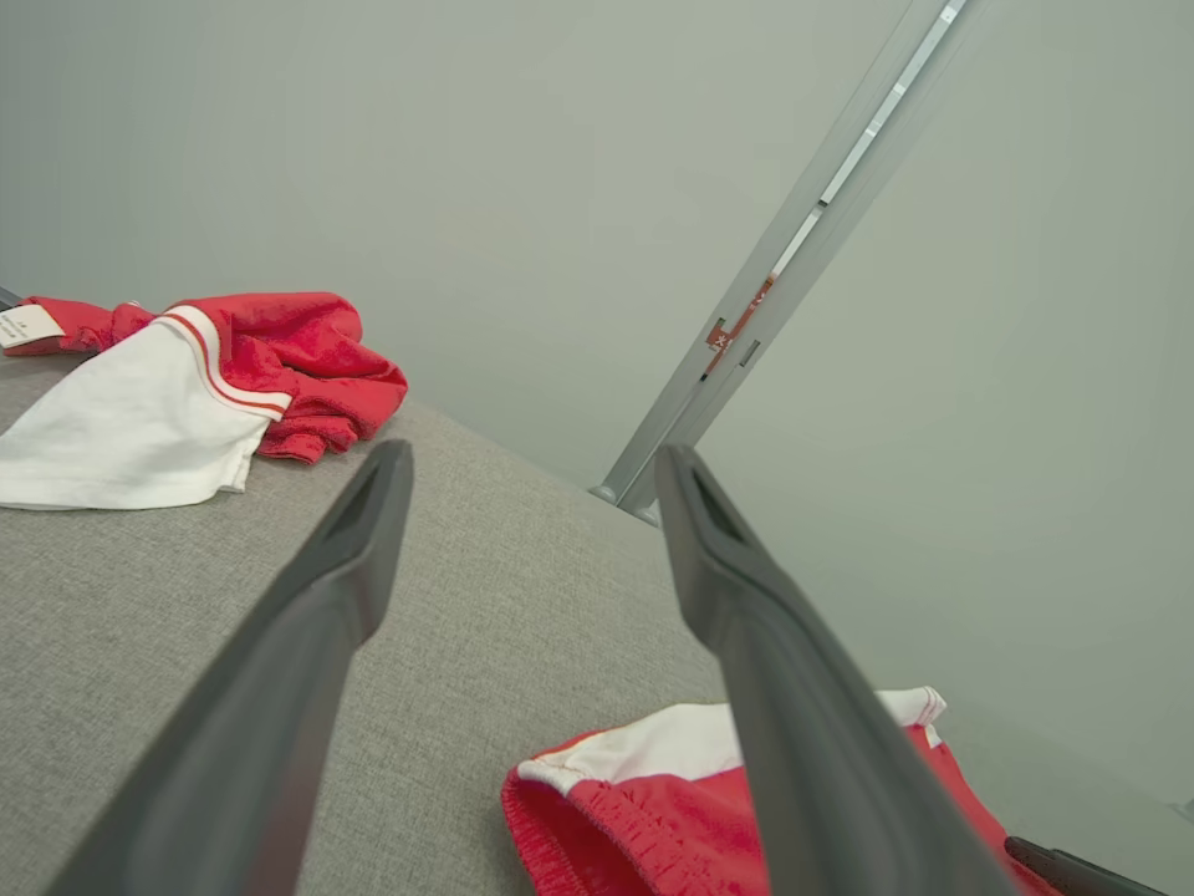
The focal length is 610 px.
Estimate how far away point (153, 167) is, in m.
0.75
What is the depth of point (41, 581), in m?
0.23
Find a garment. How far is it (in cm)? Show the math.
Pixel: (224, 381)
Endpoints: (35, 404), (403, 397)
Size in pixels = √((403 - 35)² + (404 - 397)²) = 368 px
Actual size ≈ 20.2 cm
Depth = focal length · actual size / size in pixels = 610 · 20.2 / 368 = 33.5 cm
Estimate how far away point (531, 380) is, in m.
0.78
